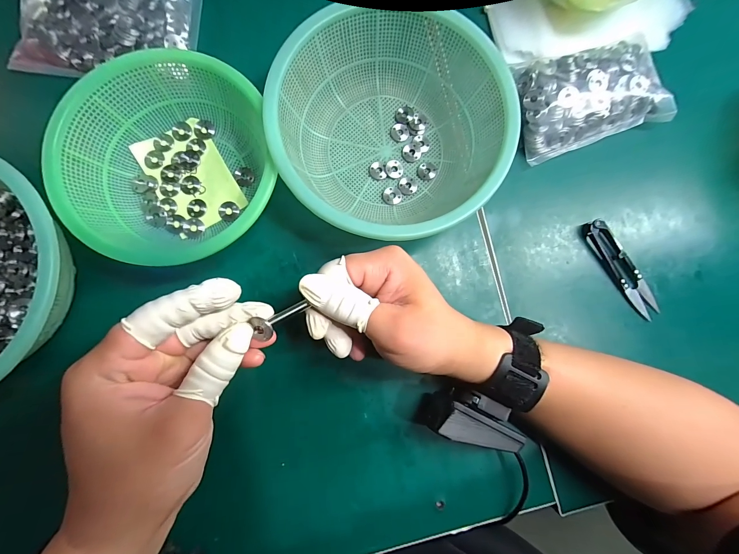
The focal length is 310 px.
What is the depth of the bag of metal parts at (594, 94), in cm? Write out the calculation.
Edges: (523, 138), (674, 98)
Actual size ≈ 14.8 cm
Size in pixels = √((674 - 523)² + (138 - 98)²) = 156 px
Distance from the camera = focal length × actual size / size in pixels = 310 × 14.8 / 156 = 29.4 cm
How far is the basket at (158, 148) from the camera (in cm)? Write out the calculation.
Edges: (41, 165), (275, 167)
Actual size ≈ 18.7 cm
Size in pixels = √((275 - 41)² + (167 - 165)²) = 234 px
Distance from the camera = focal length × actual size / size in pixels = 310 × 18.7 / 234 = 24.8 cm
